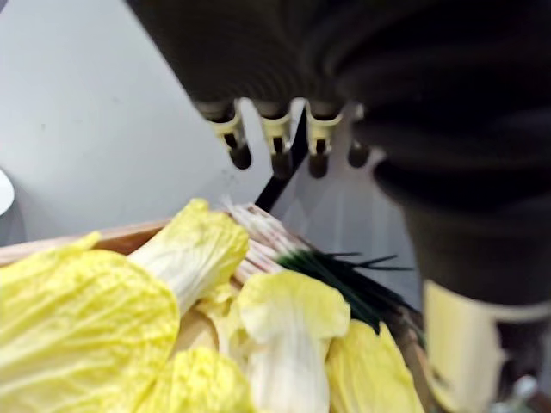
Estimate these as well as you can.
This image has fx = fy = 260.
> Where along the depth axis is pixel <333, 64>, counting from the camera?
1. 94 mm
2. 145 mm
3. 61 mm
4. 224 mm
3. 61 mm
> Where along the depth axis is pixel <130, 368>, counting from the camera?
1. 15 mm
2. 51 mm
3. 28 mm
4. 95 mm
4. 95 mm
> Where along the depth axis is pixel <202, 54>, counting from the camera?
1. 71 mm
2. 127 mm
1. 71 mm
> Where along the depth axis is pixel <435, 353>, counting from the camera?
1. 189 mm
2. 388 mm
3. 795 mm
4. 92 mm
4. 92 mm
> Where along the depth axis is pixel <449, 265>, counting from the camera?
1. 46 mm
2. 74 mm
2. 74 mm
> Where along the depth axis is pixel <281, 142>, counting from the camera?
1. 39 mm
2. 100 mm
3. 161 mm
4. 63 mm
3. 161 mm
